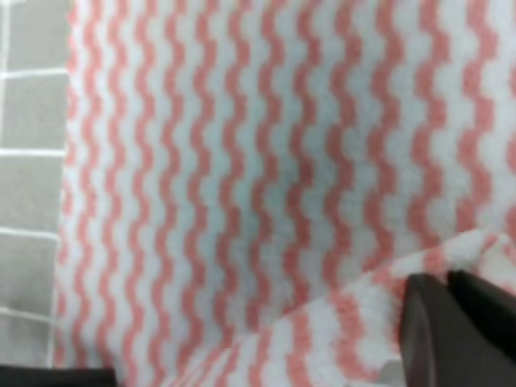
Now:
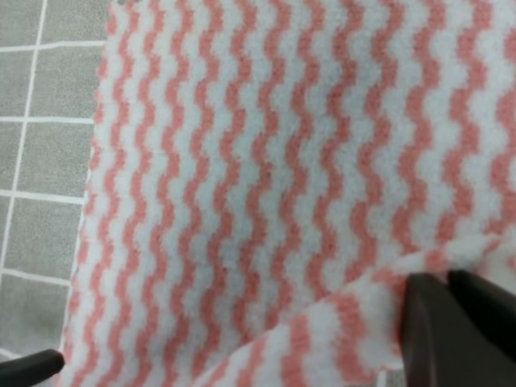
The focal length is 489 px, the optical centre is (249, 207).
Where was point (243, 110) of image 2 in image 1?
[215, 45]
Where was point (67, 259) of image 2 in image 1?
[53, 212]
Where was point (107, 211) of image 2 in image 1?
[88, 161]
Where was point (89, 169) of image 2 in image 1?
[68, 121]
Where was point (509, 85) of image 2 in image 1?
out of view
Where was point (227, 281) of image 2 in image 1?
[209, 219]
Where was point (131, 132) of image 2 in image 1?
[106, 79]
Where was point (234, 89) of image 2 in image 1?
[205, 24]
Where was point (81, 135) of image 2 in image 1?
[58, 87]
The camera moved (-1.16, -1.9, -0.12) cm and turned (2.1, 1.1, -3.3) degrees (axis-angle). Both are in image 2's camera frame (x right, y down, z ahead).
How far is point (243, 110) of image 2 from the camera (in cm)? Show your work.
In image 1: (215, 45)
Lens distortion: small
With the camera's turn undone = (215, 45) rotated by (-2.1, -1.1, 3.3) degrees = (215, 63)
Shift in y = 63 − 110 = -47 px
Pixels from centre = 63 − 207 = -144 px
Depth = (focal length × move down − pixels from centre × move ahead) ÷ shift = (489 × (-1.9) − (-144) × (-0.12)) ÷ (-47) = (-929.1 − 17.28) ÷ (-47) = -946.38 ÷ (-47) = 20.1 cm
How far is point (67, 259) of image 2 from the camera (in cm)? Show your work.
In image 1: (53, 212)
Lens distortion: small
With the camera's turn undone = (53, 212) rotated by (-2.1, -1.1, 3.3) degrees = (41, 218)
Shift in y = 218 − 259 = -41 px
Pixels from centre = 218 − 207 = 11 px
Depth = (focal length × move down − pixels from centre × move ahead) ÷ shift = (489 × (-1.9) − 11 × (-0.12)) ÷ (-41) = (-929.1 − (-1.32)) ÷ (-41) = -927.78 ÷ (-41) = 22.6 cm
